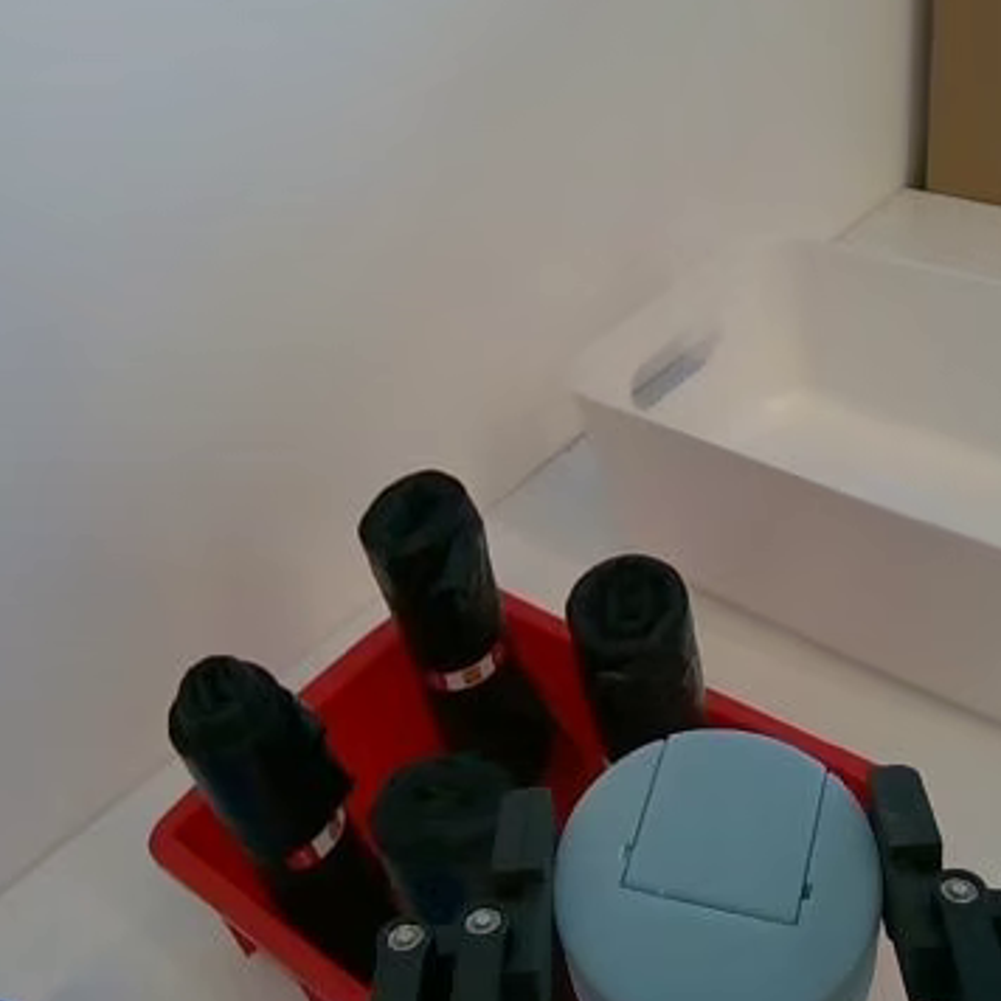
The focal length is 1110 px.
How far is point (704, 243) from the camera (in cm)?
78.8
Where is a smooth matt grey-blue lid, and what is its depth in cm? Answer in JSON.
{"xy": [718, 881], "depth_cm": 16.8}
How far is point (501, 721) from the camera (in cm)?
47.2
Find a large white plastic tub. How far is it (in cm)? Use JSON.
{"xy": [833, 544], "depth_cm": 50.1}
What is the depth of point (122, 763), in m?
0.530
